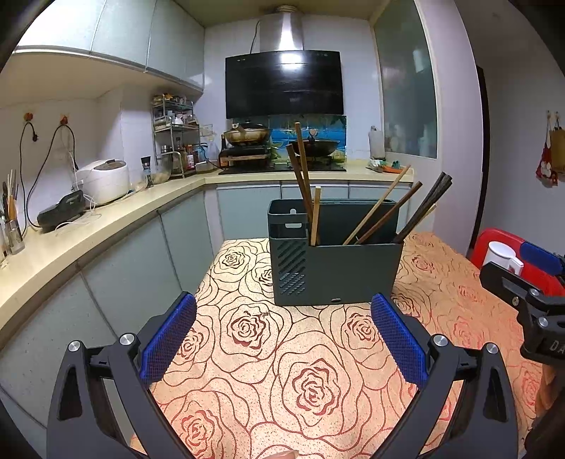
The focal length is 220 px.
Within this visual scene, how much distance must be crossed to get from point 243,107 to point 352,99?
83.2cm

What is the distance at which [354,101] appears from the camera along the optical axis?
1.38 m

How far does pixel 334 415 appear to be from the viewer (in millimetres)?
171

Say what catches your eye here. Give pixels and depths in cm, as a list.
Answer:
- counter (106, 219): 54.2 cm
- tablecloth (283, 388): 21.2 cm
- dark green holder (335, 261): 31.6 cm

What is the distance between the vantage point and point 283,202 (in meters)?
0.36

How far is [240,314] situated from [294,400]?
177mm

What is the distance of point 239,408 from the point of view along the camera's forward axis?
7.30 inches

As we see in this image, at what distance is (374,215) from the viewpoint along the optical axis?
32.8cm

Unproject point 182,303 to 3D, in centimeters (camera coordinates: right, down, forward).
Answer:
(-4.8, 3.3, 9.4)

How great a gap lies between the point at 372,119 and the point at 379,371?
5.625 ft

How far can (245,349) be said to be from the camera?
272mm

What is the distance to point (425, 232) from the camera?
1.946 ft

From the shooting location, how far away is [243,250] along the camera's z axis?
21.95 inches

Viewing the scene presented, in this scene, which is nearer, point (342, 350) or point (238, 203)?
point (342, 350)

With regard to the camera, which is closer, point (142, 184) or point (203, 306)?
point (203, 306)

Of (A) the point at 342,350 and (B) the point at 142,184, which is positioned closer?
(A) the point at 342,350

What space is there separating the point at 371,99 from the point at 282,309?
5.579ft

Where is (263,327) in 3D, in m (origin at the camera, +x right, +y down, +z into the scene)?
(-0.029, 0.143, 0.312)
